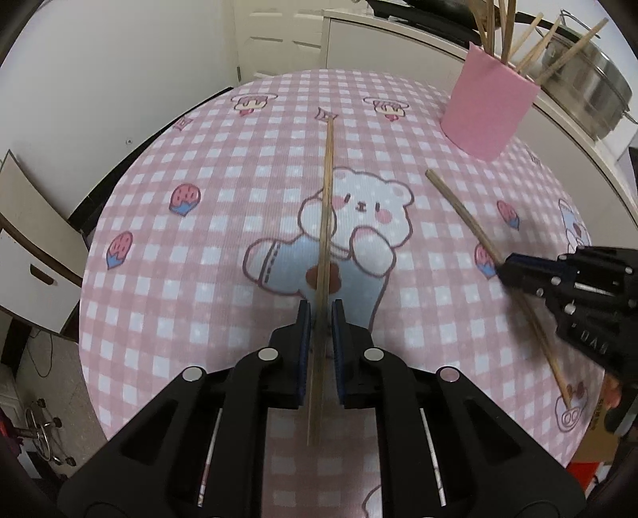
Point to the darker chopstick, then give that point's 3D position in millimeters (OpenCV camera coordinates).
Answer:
(458,207), at (109, -31, 174)

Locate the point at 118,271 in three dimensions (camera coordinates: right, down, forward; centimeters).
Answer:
(-14.3, 1.8, 13.0)

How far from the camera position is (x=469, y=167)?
202 mm

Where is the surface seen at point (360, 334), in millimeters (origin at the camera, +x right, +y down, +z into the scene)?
(16, 36, 95)

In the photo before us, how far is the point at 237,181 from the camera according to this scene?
0.172m

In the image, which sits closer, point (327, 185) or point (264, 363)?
point (264, 363)

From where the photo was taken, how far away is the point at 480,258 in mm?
154

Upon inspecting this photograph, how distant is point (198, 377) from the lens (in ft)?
0.209

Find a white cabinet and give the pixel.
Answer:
[24,247]

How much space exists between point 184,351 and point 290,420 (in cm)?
6.8

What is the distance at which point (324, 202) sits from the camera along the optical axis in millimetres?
166

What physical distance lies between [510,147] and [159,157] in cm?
41.1

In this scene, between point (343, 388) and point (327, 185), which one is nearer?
point (343, 388)

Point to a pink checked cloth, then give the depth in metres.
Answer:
(199, 279), 0.134 metres

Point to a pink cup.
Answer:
(486, 115)

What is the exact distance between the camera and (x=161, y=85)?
0.930m

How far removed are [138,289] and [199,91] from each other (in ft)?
5.196

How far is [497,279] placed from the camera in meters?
0.146

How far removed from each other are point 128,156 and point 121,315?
1.433 m

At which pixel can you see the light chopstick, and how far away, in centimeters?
(327, 199), 16.8 centimeters

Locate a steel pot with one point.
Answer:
[590,91]

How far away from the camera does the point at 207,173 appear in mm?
175

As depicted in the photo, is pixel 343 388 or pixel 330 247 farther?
pixel 330 247
